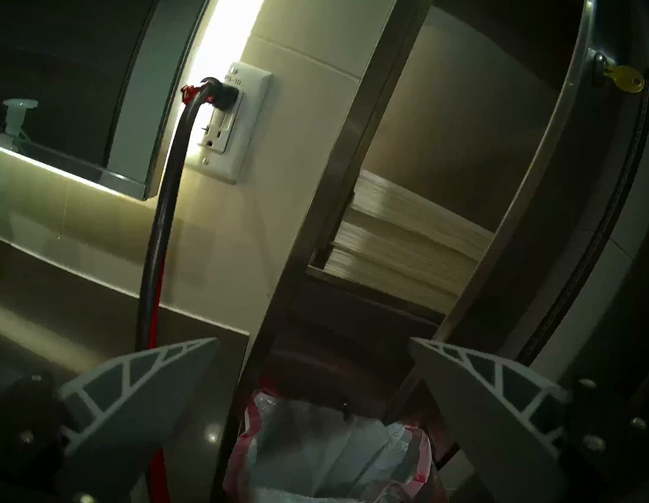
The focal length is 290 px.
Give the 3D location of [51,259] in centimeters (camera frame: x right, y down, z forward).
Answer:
(-35.7, 0.9, 31.7)

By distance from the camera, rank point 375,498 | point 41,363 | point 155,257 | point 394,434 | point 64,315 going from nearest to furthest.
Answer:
point 155,257 < point 41,363 < point 64,315 < point 375,498 < point 394,434

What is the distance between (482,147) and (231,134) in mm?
282

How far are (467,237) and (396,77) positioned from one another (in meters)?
0.211

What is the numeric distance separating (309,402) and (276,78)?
51.5 cm

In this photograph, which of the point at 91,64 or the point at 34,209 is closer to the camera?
the point at 91,64

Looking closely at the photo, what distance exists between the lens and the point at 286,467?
52.5 cm

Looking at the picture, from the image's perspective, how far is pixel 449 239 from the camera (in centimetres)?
36.8

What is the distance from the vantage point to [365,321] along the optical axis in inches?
18.45

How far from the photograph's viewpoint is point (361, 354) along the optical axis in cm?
49.1

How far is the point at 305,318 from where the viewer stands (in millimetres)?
460

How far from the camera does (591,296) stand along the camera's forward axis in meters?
0.415

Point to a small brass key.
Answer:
(626, 78)

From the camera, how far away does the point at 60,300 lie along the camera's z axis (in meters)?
0.278

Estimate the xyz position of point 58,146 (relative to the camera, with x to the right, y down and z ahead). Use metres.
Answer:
(-0.252, -0.102, 0.228)

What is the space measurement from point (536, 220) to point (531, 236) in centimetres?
2.2

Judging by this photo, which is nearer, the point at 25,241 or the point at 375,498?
the point at 25,241

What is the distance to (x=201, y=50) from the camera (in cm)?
25.9
